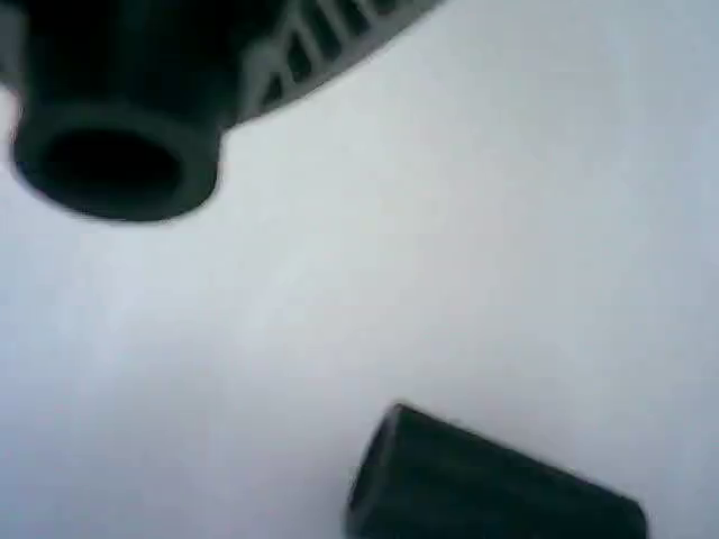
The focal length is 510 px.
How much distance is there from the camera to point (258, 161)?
0.18 meters

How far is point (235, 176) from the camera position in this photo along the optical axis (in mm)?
180

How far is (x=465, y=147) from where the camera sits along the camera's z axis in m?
0.17

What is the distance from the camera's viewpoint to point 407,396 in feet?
0.70

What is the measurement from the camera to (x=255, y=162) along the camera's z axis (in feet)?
0.58

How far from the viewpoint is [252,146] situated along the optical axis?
175 mm

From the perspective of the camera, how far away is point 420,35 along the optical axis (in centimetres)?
15.9

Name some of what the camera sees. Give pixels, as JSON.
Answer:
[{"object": "black sleeve", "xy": [114, 152]}]

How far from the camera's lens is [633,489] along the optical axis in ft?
0.75
